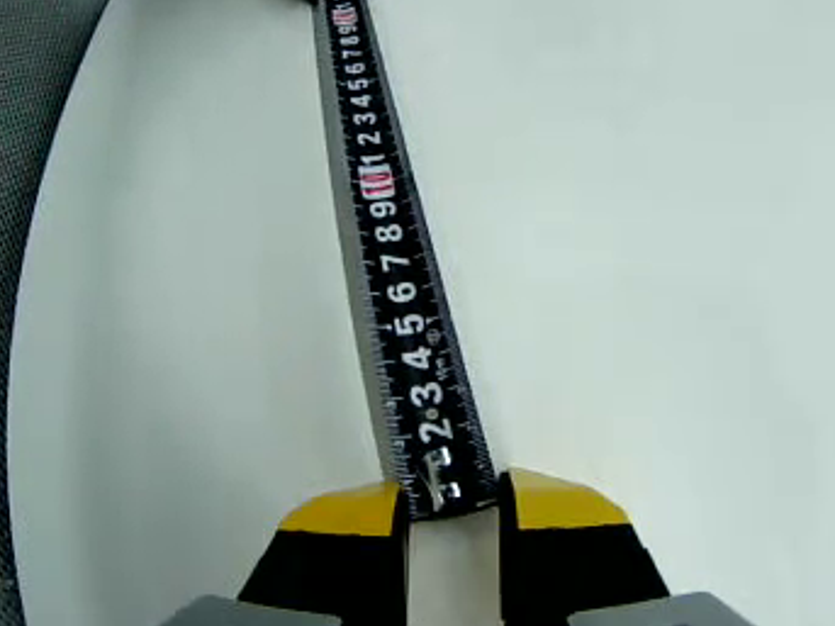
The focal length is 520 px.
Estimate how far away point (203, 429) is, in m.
0.134
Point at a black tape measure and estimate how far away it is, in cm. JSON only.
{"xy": [415, 376], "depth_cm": 13.3}
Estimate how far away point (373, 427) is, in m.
0.134
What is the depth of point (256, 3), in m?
0.247
